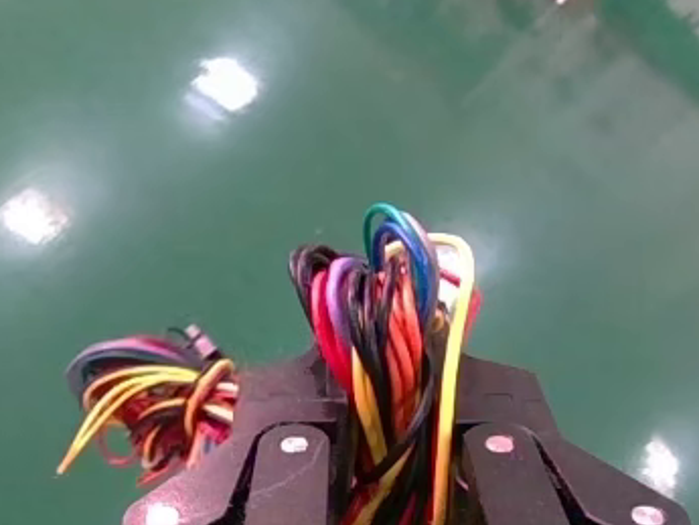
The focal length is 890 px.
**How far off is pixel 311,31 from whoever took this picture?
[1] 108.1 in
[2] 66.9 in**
1

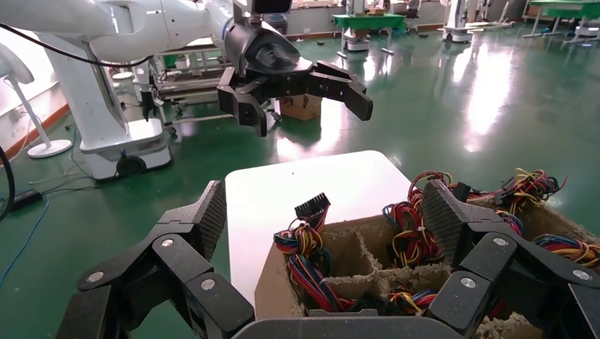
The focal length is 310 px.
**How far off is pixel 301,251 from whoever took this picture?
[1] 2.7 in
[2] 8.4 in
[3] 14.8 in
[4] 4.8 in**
3

